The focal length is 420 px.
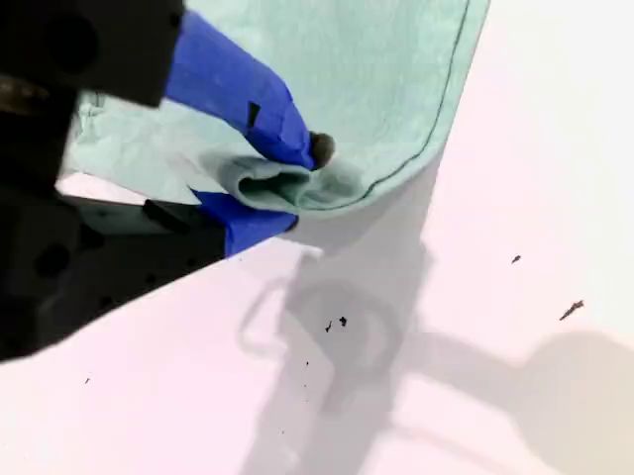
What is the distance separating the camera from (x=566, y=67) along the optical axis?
107mm

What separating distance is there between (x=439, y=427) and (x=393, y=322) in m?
0.036

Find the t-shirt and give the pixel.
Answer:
(347, 59)

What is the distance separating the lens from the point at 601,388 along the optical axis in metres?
0.107

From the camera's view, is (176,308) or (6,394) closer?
(176,308)

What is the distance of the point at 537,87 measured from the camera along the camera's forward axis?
11.1 cm

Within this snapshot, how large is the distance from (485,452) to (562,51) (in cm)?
12.0

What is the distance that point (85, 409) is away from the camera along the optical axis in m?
0.260

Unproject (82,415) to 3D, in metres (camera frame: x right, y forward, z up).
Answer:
(-0.154, 0.263, -0.123)

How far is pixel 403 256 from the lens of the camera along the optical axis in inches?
5.34

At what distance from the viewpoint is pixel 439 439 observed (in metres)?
0.133

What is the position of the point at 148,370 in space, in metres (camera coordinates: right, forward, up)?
(-0.098, 0.222, -0.080)

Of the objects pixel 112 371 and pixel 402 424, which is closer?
pixel 402 424

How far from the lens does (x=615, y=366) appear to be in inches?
4.13

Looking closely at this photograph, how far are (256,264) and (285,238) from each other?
0.021 meters

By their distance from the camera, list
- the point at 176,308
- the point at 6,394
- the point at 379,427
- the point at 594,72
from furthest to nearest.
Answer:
the point at 6,394
the point at 176,308
the point at 379,427
the point at 594,72

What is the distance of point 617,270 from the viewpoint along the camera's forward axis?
4.08 inches

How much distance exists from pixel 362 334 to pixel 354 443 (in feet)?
0.140
